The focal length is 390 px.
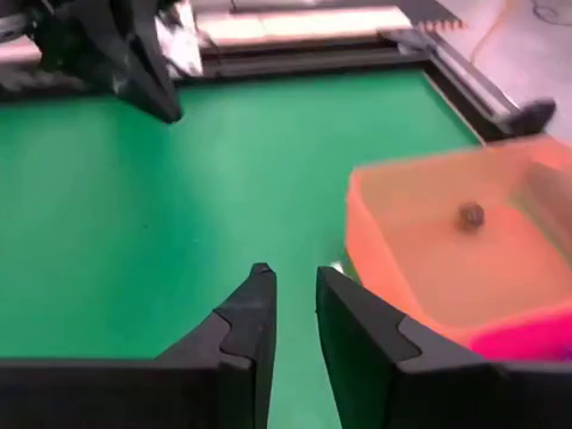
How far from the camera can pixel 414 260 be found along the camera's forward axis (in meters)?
0.309

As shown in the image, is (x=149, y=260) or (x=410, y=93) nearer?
(x=149, y=260)

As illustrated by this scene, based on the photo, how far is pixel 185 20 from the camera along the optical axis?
1.593ft

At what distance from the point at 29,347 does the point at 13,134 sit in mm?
234

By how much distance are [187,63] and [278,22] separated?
182mm

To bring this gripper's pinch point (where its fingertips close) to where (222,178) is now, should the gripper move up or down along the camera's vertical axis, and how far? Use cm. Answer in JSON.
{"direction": "up", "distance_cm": 5.2}

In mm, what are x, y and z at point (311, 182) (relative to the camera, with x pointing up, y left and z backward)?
(29, -23, -357)

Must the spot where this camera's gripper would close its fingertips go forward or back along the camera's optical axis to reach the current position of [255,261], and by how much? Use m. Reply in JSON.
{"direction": "forward", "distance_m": 0.188}

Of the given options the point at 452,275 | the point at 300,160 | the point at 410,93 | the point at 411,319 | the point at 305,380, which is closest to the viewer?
the point at 411,319

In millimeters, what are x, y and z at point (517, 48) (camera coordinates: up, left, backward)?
(1031, -1431, -2466)

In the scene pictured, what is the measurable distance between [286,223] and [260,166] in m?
0.071

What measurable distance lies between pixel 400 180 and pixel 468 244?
8.8 centimetres

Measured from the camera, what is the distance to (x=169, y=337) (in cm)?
25.4

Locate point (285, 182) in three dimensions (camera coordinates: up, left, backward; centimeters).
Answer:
(2.9, 0.1, -35.3)

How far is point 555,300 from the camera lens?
0.297 m

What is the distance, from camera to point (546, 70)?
2309mm

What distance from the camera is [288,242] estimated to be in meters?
0.312

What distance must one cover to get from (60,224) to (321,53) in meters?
0.365

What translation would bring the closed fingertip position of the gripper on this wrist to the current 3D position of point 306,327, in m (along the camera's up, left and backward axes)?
(-0.059, -0.011, -0.159)

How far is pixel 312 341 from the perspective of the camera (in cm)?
26.2

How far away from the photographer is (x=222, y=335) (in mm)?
64

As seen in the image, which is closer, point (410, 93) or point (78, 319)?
point (78, 319)

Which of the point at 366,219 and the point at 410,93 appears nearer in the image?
the point at 366,219

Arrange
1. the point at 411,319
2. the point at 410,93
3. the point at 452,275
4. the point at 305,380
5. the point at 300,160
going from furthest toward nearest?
the point at 410,93 → the point at 300,160 → the point at 452,275 → the point at 305,380 → the point at 411,319

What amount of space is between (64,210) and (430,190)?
300 mm

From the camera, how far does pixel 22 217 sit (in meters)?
0.303

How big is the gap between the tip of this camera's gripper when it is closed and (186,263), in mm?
199
